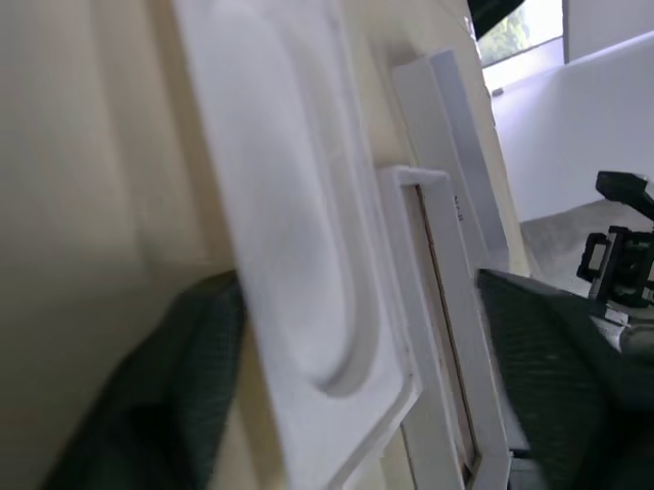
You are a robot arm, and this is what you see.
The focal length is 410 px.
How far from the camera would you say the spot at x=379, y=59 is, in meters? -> approximately 0.25m
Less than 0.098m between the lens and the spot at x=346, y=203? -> no
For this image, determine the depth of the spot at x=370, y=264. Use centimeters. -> approximately 15cm
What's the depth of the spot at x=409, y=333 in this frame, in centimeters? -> approximately 17cm
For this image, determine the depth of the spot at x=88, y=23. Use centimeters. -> approximately 8cm
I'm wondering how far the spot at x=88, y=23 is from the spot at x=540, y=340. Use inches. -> approximately 4in
